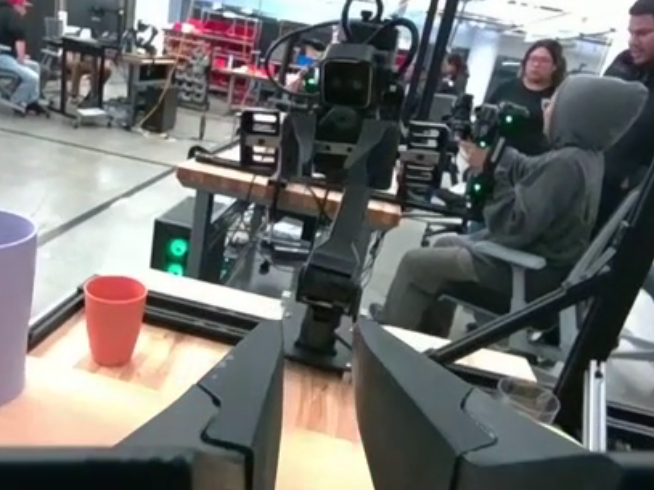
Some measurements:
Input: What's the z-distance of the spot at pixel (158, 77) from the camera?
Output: Approximately 5.45 m.
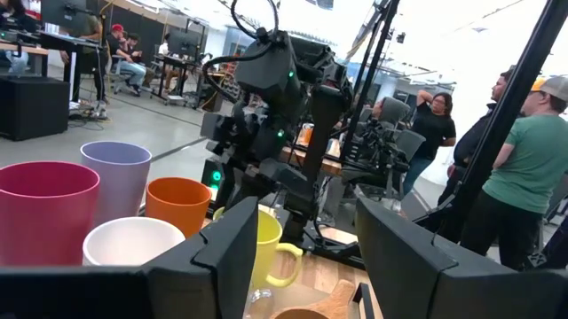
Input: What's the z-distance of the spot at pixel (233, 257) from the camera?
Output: Approximately 0.07 m.
